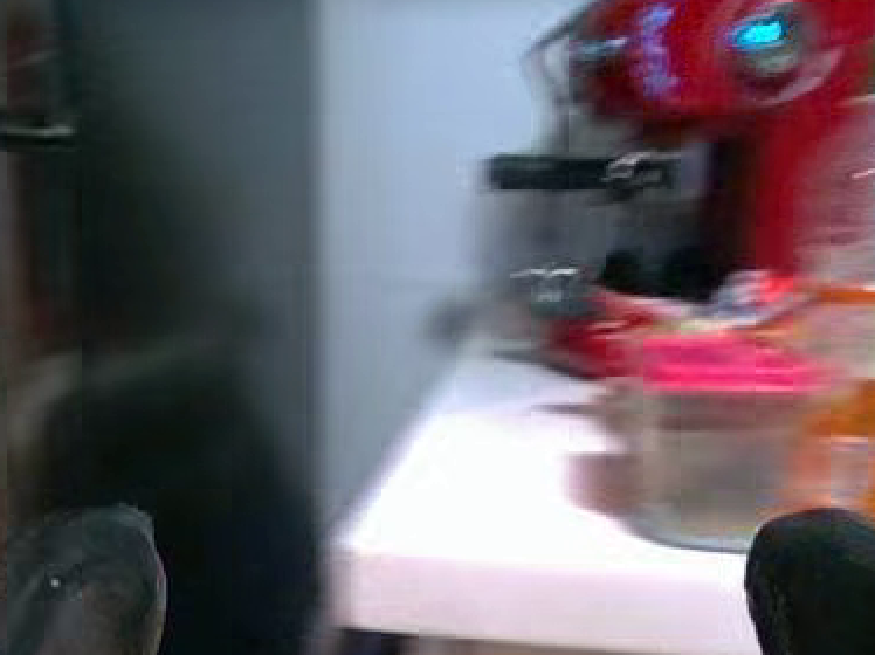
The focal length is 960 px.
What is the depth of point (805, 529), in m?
0.10
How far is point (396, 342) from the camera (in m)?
0.92
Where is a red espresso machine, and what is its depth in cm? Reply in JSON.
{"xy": [742, 64], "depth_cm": 57.4}
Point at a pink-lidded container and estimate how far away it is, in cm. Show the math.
Position in the image: (726, 398)
Edges: (719, 545), (733, 332)
Size in the image = sqrt((733 - 719)^2 + (545 - 332)^2) = 213 px
True size: about 8.6 cm
Depth = focal length * true size / size in the image = 960 * 8.6 / 213 = 38.8 cm
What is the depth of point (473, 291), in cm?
89.3
